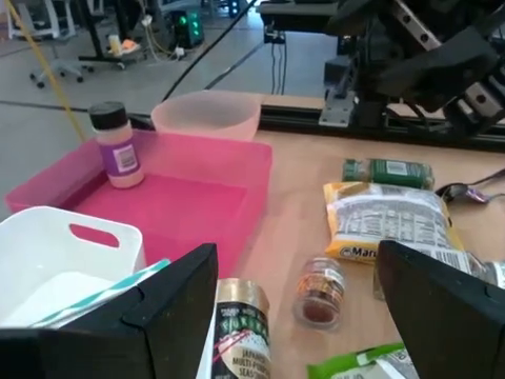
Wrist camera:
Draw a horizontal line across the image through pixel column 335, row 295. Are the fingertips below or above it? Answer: above
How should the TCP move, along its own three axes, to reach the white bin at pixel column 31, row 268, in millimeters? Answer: left 234 mm; down 124 mm; forward 182 mm
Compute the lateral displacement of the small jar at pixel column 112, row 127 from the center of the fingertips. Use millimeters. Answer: left 204 mm
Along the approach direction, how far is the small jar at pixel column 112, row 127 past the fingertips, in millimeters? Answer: 336 mm
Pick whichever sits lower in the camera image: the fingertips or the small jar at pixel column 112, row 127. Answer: the fingertips
